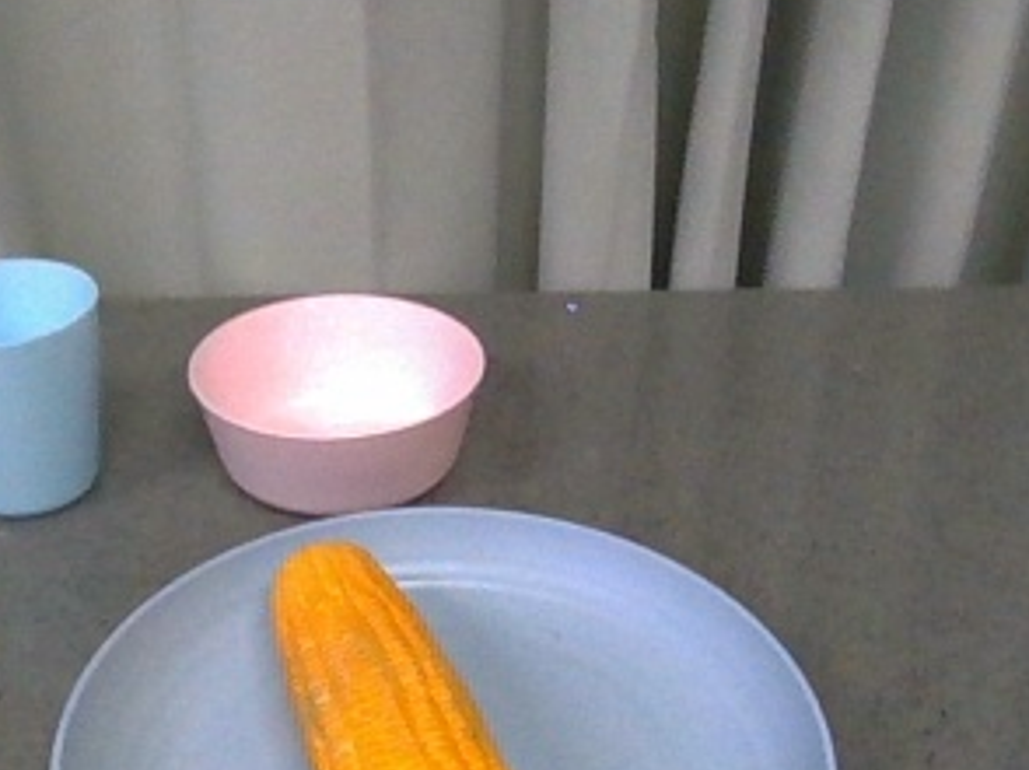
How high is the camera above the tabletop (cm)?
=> 30.7
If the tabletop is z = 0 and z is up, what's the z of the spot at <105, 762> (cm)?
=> 2.1
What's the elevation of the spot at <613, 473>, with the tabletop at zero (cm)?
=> 0.0
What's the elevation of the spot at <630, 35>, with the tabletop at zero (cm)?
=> 13.6
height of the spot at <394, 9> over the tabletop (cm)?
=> 14.6
